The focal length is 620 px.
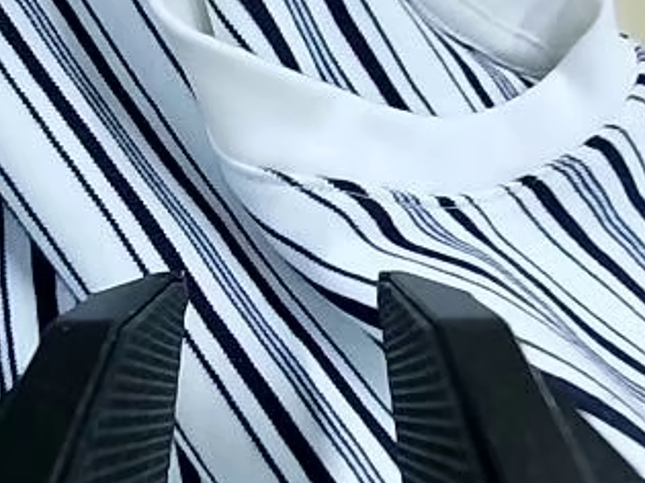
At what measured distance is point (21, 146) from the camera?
11.4cm

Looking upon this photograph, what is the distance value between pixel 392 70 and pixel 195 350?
0.084m

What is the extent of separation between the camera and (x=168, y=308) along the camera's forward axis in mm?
88

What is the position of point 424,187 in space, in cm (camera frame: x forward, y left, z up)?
(14.1, -2.3, 1.2)

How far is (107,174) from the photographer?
0.389 feet

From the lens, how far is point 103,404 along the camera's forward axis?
6.2 cm

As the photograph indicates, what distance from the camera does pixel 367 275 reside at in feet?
0.416

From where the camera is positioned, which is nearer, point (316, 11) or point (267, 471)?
point (267, 471)

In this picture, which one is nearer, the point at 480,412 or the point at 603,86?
the point at 480,412

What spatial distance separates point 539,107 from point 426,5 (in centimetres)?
3.9

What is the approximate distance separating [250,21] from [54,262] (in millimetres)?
69

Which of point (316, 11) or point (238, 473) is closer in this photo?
point (238, 473)

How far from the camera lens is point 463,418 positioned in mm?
62

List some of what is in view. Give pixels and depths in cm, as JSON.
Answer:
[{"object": "white collar", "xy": [439, 142], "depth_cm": 14.4}]

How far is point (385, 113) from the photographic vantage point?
0.440 ft

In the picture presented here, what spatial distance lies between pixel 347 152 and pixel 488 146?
0.134 ft

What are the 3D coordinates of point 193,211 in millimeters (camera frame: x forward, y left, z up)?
(123, 26, 6)

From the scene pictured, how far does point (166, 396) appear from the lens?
0.291 feet
